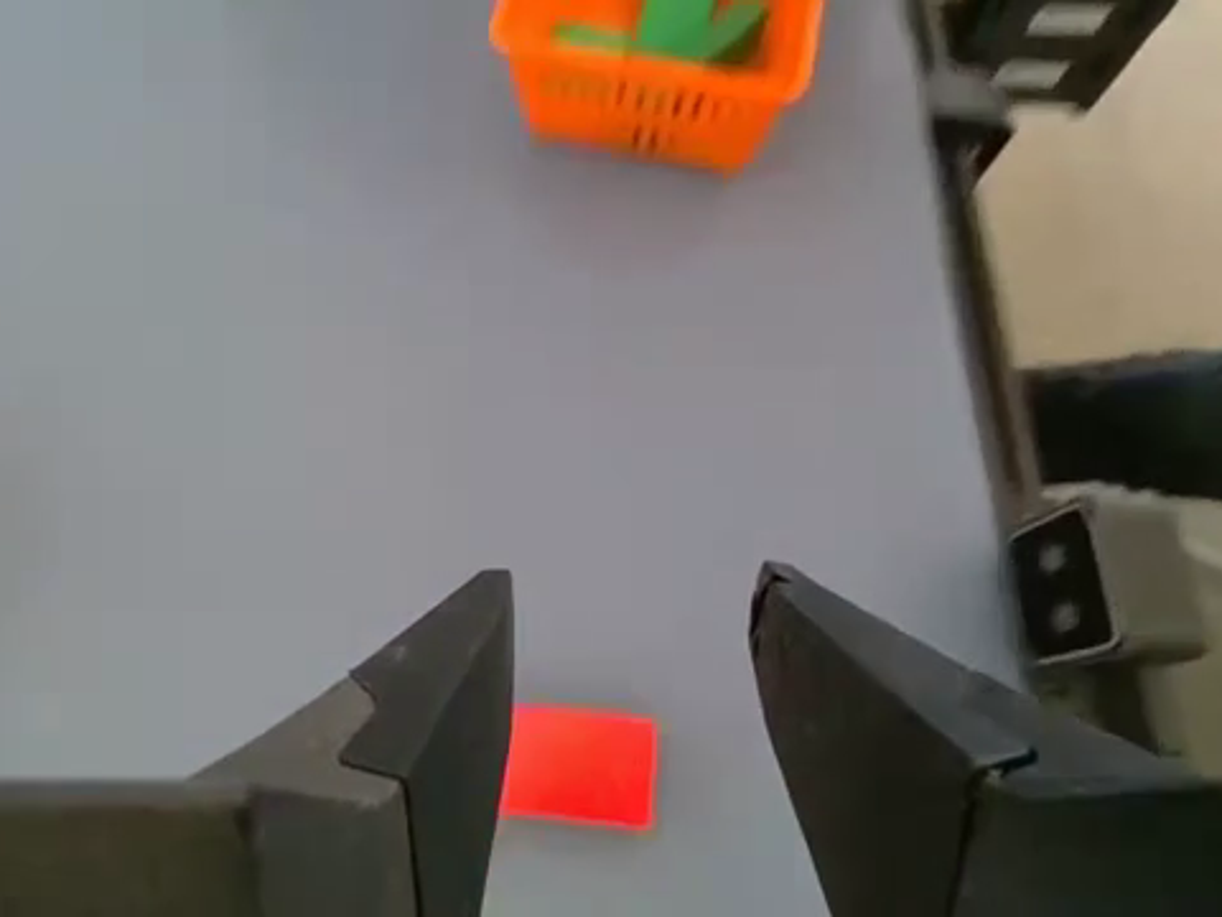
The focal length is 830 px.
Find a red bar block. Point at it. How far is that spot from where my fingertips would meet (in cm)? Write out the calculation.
Where the fingertips would meet: at (633, 609), depth ≈ 11.0 cm
Red bar block: at (581, 762), depth ≈ 25.1 cm
Ahead = object depth - fingertip depth = 25.1 - 11.0 = 14.1 cm
Right of the fingertips ≈ -0.2 cm
Down from the fingertips ≈ 7.2 cm
Straight-line distance = √(ahead² + right² + down²) = √(14.1² + (-0.2)² + 7.2²) = 15.8 cm
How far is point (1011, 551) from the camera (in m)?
0.27
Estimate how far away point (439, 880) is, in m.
0.07
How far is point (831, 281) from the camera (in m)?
0.33
